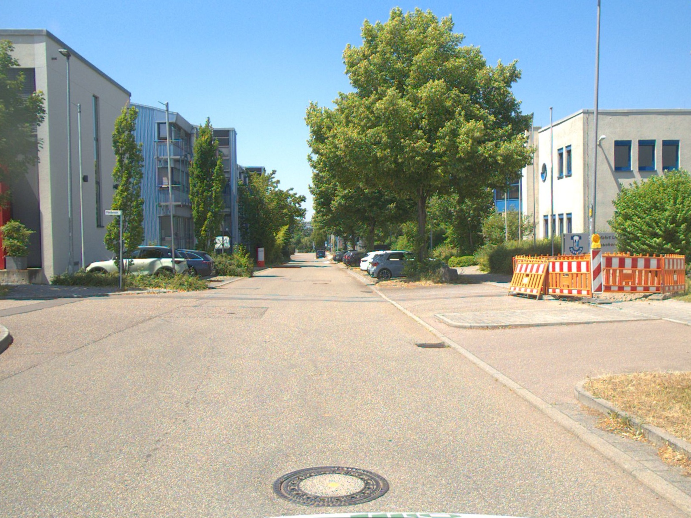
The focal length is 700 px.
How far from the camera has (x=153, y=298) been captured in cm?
2331

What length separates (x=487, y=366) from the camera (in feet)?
31.0

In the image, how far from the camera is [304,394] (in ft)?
25.2

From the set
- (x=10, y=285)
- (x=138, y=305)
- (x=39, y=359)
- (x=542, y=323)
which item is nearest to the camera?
(x=39, y=359)

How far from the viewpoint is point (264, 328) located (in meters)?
14.4

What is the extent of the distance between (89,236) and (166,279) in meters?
7.88

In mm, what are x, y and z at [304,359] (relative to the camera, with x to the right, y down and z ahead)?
(-603, 1404, 10278)

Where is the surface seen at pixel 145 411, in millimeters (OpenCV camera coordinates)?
(-1933, 1406, 6832)

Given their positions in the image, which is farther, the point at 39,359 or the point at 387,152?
the point at 387,152

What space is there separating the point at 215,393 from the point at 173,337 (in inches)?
205

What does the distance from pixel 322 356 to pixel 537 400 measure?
403cm

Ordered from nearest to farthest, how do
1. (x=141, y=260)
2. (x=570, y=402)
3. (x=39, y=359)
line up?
(x=570, y=402)
(x=39, y=359)
(x=141, y=260)

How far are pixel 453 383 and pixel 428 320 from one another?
24.0ft

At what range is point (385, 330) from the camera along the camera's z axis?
14.2 m

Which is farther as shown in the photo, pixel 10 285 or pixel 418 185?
pixel 418 185

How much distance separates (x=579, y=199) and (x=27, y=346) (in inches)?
1170

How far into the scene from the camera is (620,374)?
793 cm

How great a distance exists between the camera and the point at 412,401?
7.37 meters

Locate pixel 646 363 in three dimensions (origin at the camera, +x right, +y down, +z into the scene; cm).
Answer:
(398, 131, 911)

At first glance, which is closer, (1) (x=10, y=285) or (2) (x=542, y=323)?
(2) (x=542, y=323)

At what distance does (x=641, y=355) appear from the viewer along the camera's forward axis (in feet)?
31.9

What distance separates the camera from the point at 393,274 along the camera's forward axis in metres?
34.6

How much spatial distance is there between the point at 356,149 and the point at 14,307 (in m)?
14.3
